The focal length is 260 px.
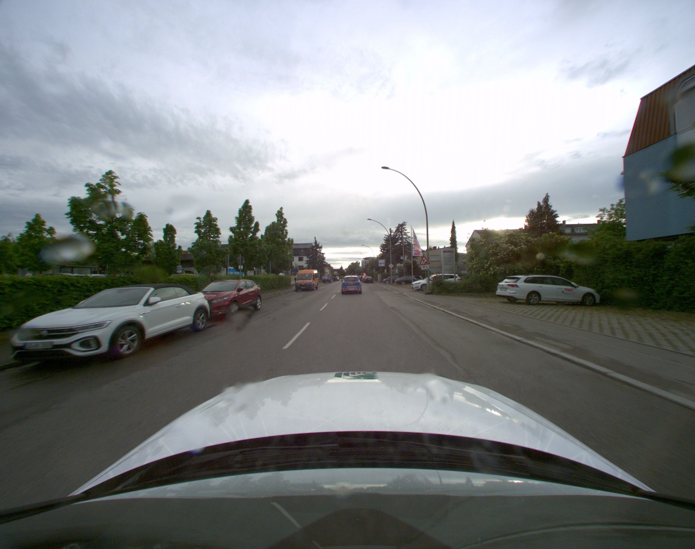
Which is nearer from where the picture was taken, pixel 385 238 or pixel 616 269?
pixel 616 269

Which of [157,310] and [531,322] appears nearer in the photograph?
[157,310]

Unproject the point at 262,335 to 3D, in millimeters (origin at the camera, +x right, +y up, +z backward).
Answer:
(-2403, -1637, -6941)

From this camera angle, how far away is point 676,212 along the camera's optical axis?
12640 mm

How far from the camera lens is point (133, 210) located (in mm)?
11254

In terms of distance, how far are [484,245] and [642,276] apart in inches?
499

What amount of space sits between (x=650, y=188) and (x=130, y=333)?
74.4 ft

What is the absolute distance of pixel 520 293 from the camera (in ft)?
41.1

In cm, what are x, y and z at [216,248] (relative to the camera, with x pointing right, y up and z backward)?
(-921, 163, -1761)

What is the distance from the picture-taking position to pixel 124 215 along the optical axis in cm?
1164

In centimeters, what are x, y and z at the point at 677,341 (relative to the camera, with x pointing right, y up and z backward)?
(663, -138, -531)

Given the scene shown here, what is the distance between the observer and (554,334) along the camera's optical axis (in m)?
6.20

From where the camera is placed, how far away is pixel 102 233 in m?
10.6

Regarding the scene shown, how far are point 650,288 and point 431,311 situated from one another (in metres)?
9.56

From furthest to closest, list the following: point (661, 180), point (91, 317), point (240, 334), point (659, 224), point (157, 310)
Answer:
1. point (659, 224)
2. point (661, 180)
3. point (240, 334)
4. point (157, 310)
5. point (91, 317)

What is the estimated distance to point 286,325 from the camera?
8.45m

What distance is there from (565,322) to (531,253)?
44.0 feet

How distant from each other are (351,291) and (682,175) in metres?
17.3

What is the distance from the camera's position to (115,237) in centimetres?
1095

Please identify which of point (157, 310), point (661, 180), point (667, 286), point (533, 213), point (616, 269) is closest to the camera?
point (157, 310)

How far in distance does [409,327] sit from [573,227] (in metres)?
73.8

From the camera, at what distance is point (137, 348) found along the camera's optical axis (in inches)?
226

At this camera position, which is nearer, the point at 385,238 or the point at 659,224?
the point at 659,224
